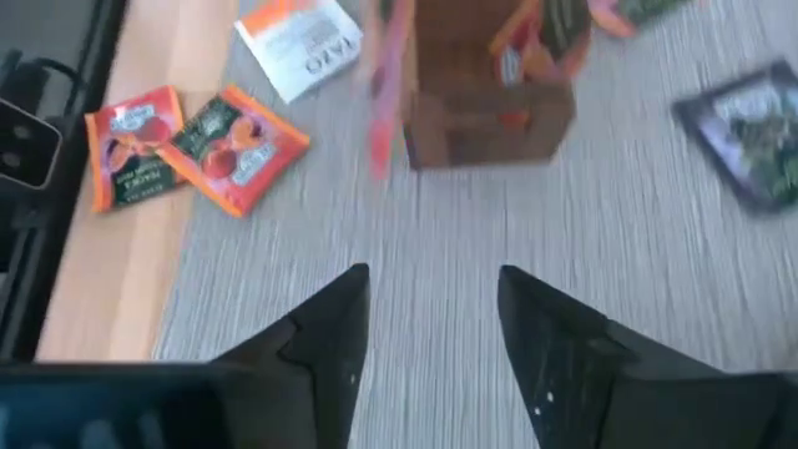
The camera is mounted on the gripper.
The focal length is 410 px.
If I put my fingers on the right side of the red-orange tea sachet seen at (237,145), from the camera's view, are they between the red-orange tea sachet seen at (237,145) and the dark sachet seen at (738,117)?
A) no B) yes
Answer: B) yes
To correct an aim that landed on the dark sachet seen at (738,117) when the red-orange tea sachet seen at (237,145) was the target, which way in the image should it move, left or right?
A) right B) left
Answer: B) left
